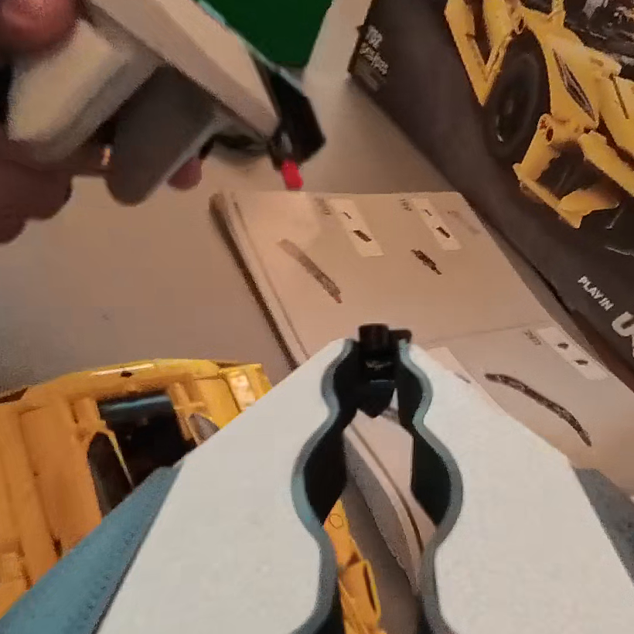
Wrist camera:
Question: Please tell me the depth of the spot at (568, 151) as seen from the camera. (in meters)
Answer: Maybe 0.416 m.

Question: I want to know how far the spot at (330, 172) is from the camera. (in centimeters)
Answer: Somewhere near 46.7 cm.

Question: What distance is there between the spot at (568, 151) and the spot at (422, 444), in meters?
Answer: approx 0.373 m

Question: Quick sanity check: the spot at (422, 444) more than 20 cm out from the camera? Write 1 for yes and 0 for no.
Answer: 0

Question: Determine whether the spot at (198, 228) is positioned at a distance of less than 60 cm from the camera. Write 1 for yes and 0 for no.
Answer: 1

